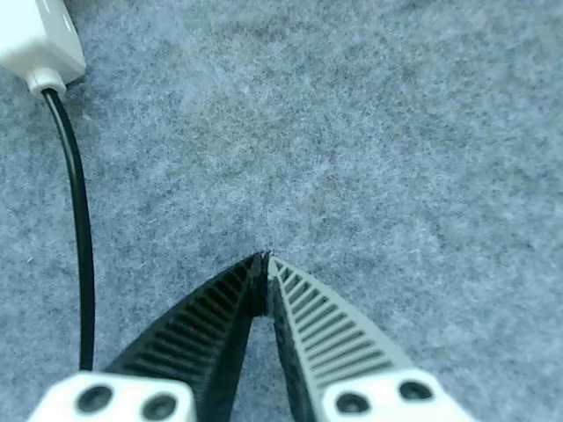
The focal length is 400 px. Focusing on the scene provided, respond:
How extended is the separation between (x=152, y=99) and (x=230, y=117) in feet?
0.10

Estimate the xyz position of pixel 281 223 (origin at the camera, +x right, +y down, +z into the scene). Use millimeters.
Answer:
(0, 4, 129)

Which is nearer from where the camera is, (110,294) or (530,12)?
(530,12)

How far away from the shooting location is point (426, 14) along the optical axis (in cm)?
12.1

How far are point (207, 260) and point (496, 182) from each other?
0.304 feet

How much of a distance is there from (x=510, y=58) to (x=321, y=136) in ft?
0.19

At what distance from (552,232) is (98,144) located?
148mm

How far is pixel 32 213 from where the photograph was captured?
0.15 m

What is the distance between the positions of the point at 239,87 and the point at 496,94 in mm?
79

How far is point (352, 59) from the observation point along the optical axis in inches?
4.94

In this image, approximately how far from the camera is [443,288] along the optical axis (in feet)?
0.39

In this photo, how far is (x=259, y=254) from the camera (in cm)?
12.4

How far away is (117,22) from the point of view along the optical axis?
0.465ft

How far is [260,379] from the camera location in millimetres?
129

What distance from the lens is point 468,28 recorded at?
11.9cm

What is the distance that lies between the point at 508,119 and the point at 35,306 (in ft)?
0.56

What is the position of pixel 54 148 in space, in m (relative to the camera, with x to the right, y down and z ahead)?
(-0.083, -0.023, 0.147)

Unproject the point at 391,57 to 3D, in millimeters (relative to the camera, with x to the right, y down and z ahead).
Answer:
(34, -47, 123)

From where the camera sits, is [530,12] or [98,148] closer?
[530,12]

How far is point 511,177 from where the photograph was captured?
0.12 metres
